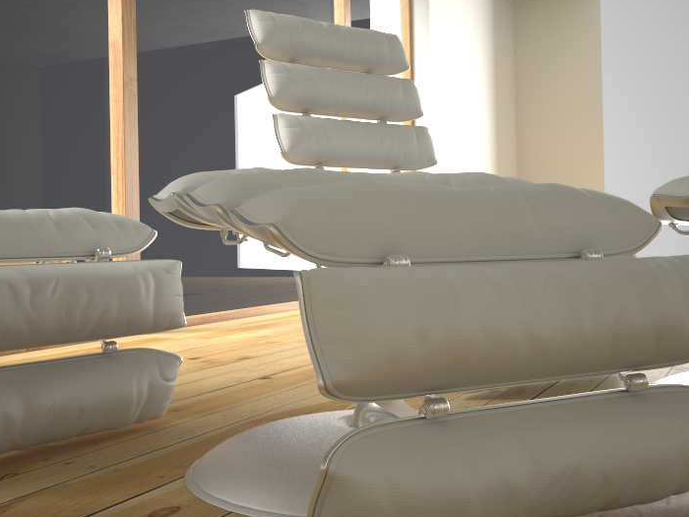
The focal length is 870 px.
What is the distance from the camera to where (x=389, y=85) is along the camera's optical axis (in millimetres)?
2521

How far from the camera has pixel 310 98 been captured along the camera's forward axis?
235 centimetres

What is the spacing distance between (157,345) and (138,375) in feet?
4.69

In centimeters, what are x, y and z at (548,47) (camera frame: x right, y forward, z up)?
(176, 747, 181)

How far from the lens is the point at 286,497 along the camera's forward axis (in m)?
1.06

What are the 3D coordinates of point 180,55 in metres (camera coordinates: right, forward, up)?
(-0.67, 3.54, 0.83)

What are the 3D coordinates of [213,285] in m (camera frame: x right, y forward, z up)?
(-0.56, 3.74, -0.11)

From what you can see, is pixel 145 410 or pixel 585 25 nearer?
pixel 145 410

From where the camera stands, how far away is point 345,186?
96cm

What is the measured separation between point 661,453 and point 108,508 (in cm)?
66

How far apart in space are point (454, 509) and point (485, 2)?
651 centimetres

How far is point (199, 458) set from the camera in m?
1.31

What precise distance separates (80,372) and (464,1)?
5539 mm

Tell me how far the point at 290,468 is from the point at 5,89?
6.77 feet

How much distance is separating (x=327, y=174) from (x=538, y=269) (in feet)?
1.05

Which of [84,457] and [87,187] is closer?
[84,457]

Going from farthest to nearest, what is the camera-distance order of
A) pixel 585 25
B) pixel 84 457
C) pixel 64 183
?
pixel 585 25 > pixel 64 183 > pixel 84 457

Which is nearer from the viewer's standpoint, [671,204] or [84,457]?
[84,457]

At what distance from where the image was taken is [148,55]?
3357 mm

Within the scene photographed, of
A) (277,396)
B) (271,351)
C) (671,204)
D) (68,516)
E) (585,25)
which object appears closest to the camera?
(68,516)

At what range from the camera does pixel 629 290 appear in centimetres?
97

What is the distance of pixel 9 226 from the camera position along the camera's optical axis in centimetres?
138

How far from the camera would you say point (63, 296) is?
1331 mm
